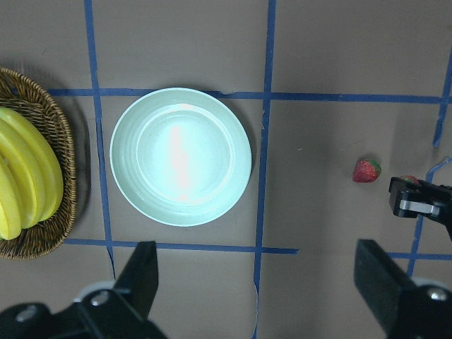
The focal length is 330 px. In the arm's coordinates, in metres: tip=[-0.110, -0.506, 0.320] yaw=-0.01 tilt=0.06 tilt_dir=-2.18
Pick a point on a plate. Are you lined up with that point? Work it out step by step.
Plate: pixel (181, 151)
Spot straight below the gripper: (252, 138)
Offset right in the image ≈ -0.102 m
Offset up in the image ≈ -0.018 m
Image right, in the arm's axes = (cos(yaw), sin(yaw)) = (cos(-0.01), sin(-0.01)) = (1.000, -0.010)
Image up, in the arm's axes = (-sin(yaw), cos(yaw)) = (0.010, 1.000)
Move = offset right * image right + offset up * image up = -0.102 * (1.000, -0.010) + (-0.018) * (0.010, 1.000) = (-0.102, -0.017) m
New position = tip + move = (-0.110, -0.506) + (-0.102, -0.017) = (-0.212, -0.523) m
Distance to move = sqrt((-0.102)^2 + (-0.017)^2) = 0.103 m
Lined up (within 0.02 m)? 0.103 >= 0.02, so no
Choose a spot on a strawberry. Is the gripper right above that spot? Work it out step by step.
Strawberry: pixel (368, 169)
Spot straight below the gripper: (252, 138)
Offset right in the image ≈ 0.155 m
Offset up in the image ≈ -0.039 m
Image right, in the arm's axes = (cos(yaw), sin(yaw)) = (cos(-0.01), sin(-0.01)) = (1.000, -0.010)
Image up, in the arm's axes = (-sin(yaw), cos(yaw)) = (0.010, 1.000)
Move = offset right * image right + offset up * image up = 0.155 * (1.000, -0.010) + (-0.039) * (0.010, 1.000) = (0.155, -0.041) m
New position = tip + move = (-0.110, -0.506) + (0.155, -0.041) = (0.045, -0.547) m
Distance to move = sqrt(0.155^2 + (-0.041)^2) = 0.160 m
Lined up (within 0.02 m)? 0.160 >= 0.02, so no
